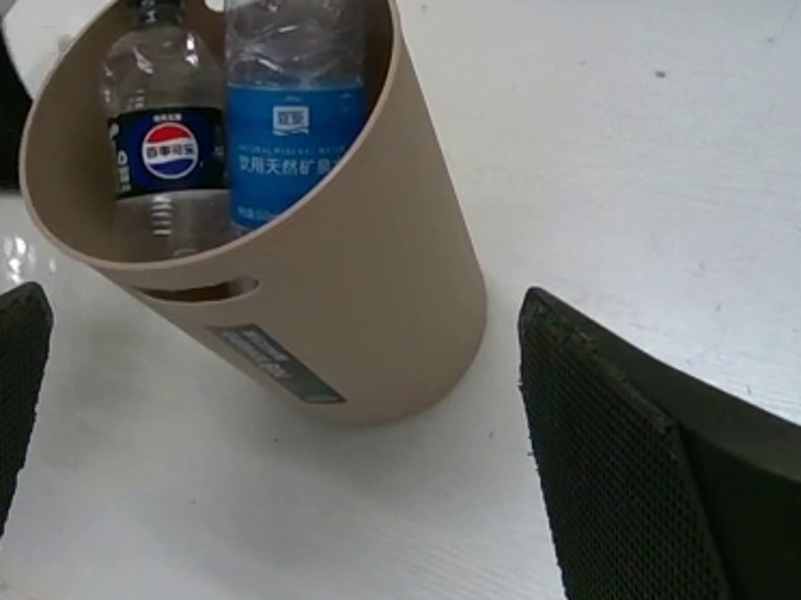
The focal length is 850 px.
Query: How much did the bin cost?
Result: The photo doesn't show the bin's price, so I can't tell.
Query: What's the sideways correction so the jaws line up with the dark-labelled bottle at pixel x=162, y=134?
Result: Left 2.7 in.
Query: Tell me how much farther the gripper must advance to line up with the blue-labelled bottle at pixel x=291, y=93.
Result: 7.5 in.
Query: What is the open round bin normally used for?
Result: Holding rubbish
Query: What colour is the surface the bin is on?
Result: White or pale grey
